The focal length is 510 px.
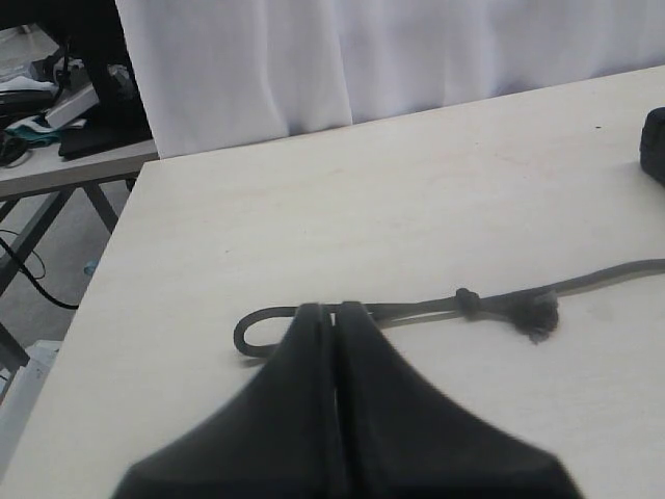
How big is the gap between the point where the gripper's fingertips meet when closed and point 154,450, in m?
0.249

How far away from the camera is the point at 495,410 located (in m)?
0.302

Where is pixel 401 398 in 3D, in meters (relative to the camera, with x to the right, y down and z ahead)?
(0.010, 0.025, 0.074)

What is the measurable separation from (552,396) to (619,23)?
1.793 feet

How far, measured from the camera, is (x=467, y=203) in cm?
48.3

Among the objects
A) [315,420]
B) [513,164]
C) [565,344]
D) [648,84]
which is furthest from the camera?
[648,84]

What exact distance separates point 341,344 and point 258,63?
0.569 m

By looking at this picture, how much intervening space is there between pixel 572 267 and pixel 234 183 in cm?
36.6

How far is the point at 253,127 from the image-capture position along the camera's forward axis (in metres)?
0.663

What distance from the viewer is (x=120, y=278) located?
1.552 feet

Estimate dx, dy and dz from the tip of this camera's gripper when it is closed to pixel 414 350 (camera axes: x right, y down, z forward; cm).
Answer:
(5.5, 5.3, 22.8)

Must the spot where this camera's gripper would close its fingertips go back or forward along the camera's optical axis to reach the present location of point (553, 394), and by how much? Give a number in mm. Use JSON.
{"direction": "forward", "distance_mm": 184}

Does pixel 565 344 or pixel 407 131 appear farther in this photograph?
pixel 407 131

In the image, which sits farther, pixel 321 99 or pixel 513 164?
pixel 321 99

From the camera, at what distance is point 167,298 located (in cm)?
43.6

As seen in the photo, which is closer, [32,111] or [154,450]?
[154,450]

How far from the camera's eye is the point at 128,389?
0.361m

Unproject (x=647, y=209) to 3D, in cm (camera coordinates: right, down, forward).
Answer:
(26.5, -1.4, 43.3)

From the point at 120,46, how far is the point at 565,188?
64.8 cm

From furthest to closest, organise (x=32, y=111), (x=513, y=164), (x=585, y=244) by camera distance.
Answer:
(x=32, y=111), (x=513, y=164), (x=585, y=244)

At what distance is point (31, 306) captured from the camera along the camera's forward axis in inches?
62.73

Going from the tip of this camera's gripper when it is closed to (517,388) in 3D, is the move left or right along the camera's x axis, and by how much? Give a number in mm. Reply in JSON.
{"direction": "right", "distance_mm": 111}

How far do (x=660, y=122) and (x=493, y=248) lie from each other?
192mm

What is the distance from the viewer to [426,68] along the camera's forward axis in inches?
25.38

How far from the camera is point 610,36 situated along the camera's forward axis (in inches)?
25.85

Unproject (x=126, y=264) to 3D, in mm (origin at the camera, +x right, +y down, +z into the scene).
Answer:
(-195, 36, 489)

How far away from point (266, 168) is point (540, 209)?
30.9 cm
